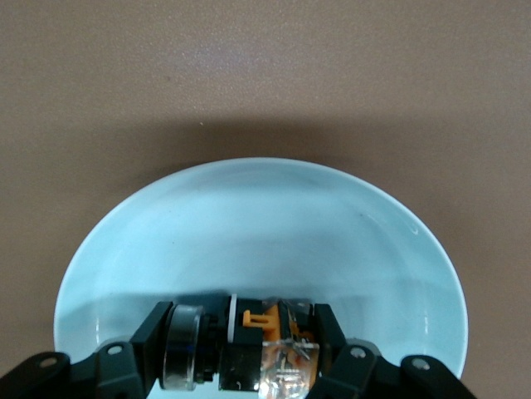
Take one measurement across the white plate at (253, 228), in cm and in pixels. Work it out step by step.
Physical size ≈ 15.7 cm
Edges: (74, 256), (454, 270)
Apparent size = sqrt((454 - 74)^2 + (270 - 256)^2) = 380 px
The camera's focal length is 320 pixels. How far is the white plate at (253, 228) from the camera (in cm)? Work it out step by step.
Depth = focal length * physical size / apparent size = 320 * 15.7 / 380 = 13.2 cm
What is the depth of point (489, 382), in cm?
16.9
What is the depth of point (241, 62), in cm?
12.5
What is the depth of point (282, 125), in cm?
13.2
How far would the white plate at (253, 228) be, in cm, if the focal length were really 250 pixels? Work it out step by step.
Depth = focal length * physical size / apparent size = 250 * 15.7 / 380 = 10.3 cm
